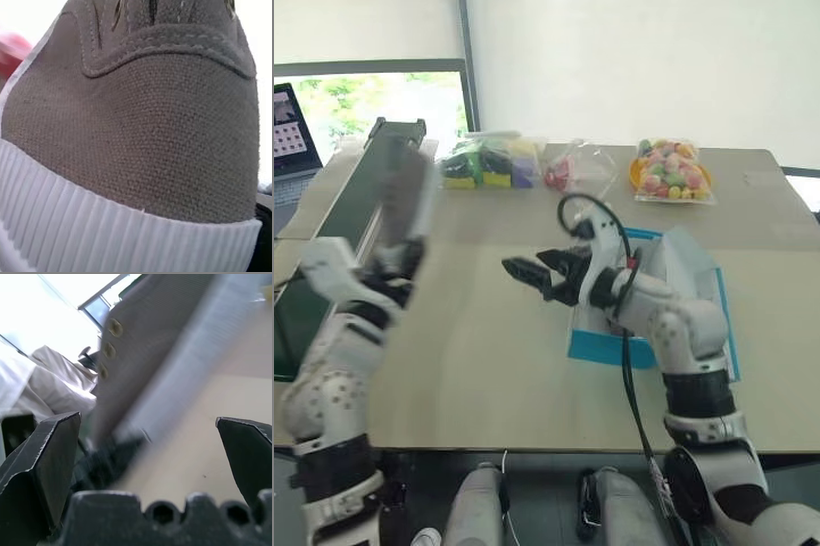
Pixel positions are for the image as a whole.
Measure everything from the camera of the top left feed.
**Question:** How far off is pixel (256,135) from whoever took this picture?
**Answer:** The camera is 8.0 centimetres from pixel (256,135).

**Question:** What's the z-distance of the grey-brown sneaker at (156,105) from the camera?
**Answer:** 7.0 centimetres.

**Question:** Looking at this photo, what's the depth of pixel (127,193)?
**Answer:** It's 6.4 centimetres away.

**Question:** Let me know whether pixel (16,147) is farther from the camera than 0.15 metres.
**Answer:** No

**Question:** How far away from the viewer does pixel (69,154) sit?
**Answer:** About 6.9 centimetres from the camera.

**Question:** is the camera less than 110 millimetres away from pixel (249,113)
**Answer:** Yes

